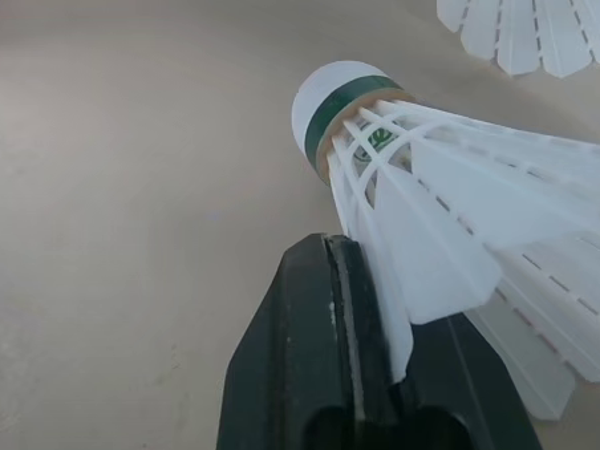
Where in the image can you see a shuttlecock? Answer "not visible" if you can't see it.
column 357, row 125

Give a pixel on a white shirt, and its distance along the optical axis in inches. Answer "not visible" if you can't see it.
not visible

Please report the distance between the lens and the surface at column 256, row 199.
4.7 inches

